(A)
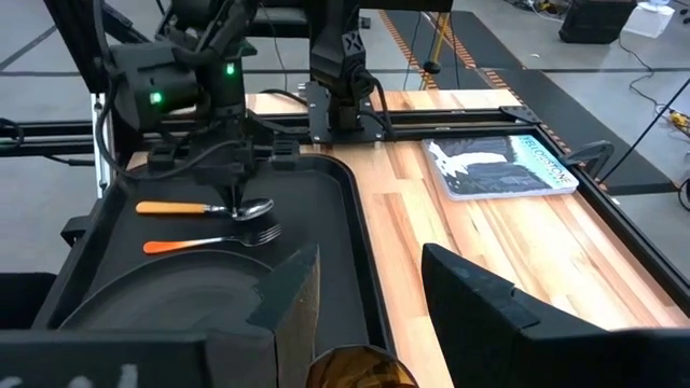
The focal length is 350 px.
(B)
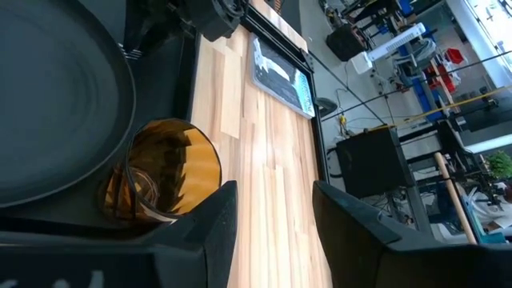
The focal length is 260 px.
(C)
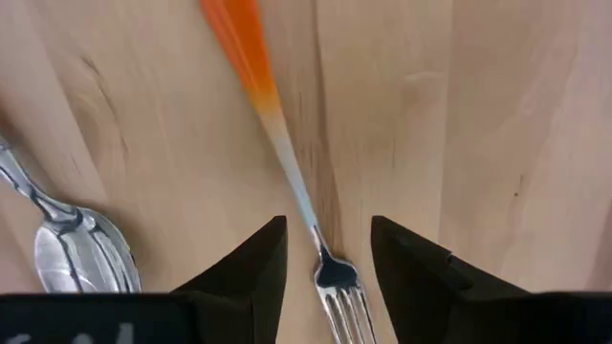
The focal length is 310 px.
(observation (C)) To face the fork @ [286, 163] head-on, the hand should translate 17 mm left and 18 mm up.
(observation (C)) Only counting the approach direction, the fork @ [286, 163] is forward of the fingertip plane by 15 mm.
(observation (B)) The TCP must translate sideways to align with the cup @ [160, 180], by 124 mm left.
